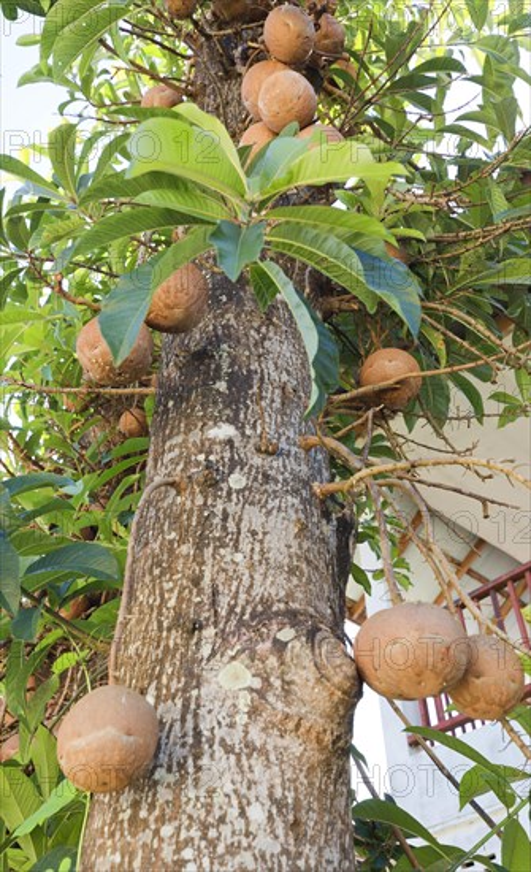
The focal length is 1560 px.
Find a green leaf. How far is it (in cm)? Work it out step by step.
Position in the image: (308, 333)
Edge pixels: (270, 260), (330, 390)
Size in pixels = √((330 − 270)² + (390 − 260)²) = 143 px
Physical size ≈ 21.4 cm
Depth = focal length × physical size ÷ size in pixels = 1560 × 21.4 ÷ 143 = 233.5 cm
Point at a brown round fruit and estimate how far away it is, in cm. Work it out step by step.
Position in the image: (411, 650)
Edge pixels: (354, 655), (468, 647)
Size in pixels = √((468 − 354)² + (655 − 647)²) = 114 px
Physical size ≈ 16.3 cm
Depth = focal length × physical size ÷ size in pixels = 1560 × 16.3 ÷ 114 = 223.1 cm
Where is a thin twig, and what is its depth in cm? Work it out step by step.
Position in the image: (441, 764)
Edge pixels: (389, 699), (498, 834)
Size in pixels = √((498 − 389)² + (834 − 699)²) = 174 px
Physical size ≈ 30.4 cm
Depth = focal length × physical size ÷ size in pixels = 1560 × 30.4 ÷ 174 = 272.6 cm
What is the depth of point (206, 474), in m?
2.500
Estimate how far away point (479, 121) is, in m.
3.647
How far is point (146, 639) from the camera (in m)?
2.333
